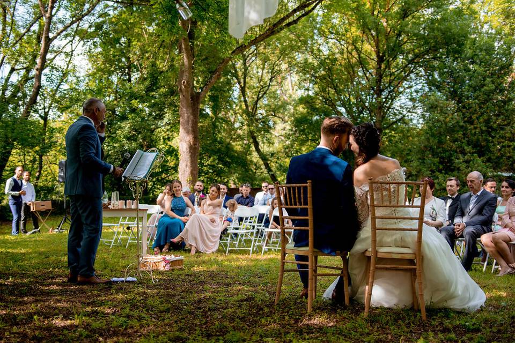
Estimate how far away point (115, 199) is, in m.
7.973
